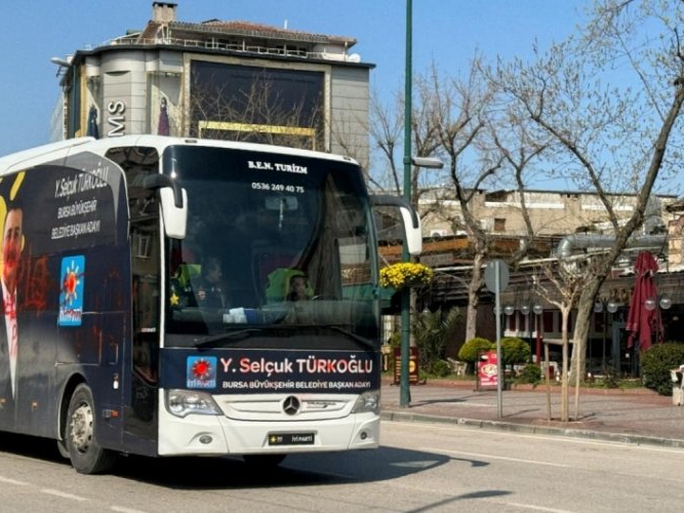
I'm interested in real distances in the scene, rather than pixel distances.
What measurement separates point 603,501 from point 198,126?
117 ft

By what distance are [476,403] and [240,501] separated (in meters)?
17.0

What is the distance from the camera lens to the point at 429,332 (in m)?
42.0

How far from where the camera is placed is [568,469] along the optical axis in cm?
1477

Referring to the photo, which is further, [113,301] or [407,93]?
[407,93]

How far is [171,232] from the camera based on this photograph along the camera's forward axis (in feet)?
36.5

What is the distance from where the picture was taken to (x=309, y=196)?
41.5 ft

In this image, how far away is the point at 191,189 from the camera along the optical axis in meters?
12.0

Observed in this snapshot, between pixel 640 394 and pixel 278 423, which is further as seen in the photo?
pixel 640 394

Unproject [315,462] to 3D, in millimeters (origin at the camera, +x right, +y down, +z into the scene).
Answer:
(-325, 2505, 15076)

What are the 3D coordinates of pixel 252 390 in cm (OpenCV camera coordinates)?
(-86, 129, 1195)

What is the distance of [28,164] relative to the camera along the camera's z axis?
15.2 metres

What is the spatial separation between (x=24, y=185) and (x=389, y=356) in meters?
28.3

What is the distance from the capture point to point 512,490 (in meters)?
12.3

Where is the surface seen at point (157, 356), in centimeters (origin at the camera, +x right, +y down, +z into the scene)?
(-175, 95, 1173)

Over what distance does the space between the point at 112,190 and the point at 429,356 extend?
30201 millimetres

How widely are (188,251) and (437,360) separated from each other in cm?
3009

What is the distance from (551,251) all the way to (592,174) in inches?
729

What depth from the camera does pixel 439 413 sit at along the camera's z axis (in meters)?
24.7

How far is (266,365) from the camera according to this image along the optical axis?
12.0m

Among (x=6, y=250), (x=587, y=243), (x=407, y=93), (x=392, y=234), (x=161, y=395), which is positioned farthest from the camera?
(x=587, y=243)

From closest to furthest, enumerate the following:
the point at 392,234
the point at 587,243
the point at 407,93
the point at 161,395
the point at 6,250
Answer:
the point at 161,395, the point at 6,250, the point at 407,93, the point at 392,234, the point at 587,243

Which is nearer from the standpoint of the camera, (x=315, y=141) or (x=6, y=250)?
(x=6, y=250)
